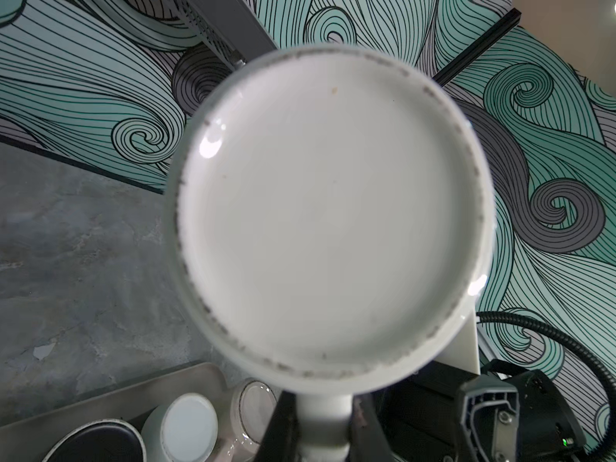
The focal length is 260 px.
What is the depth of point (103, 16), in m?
0.371
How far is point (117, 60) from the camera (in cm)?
41.7
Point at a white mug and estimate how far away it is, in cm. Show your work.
Location: (328, 225)
Endpoints: (195, 113), (449, 341)
Span in pixels = √((449 - 195)² + (341 - 113)²) = 341 px
True span ≈ 6.9 cm
Depth = focal length × true span / span in pixels = 260 × 6.9 / 341 = 5.3 cm
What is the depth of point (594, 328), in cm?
56.1
